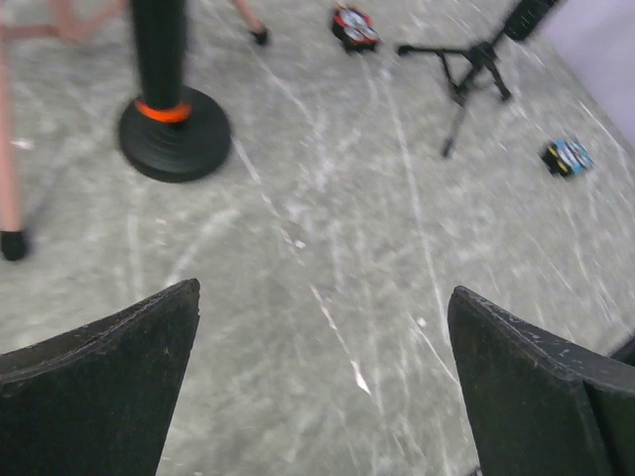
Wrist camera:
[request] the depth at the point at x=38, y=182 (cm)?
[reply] 38
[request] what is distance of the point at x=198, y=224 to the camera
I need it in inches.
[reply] 16
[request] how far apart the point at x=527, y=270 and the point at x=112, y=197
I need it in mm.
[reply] 443
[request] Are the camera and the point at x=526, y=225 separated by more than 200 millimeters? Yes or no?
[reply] yes
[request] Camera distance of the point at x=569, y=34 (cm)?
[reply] 72
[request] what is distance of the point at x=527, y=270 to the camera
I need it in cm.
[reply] 48
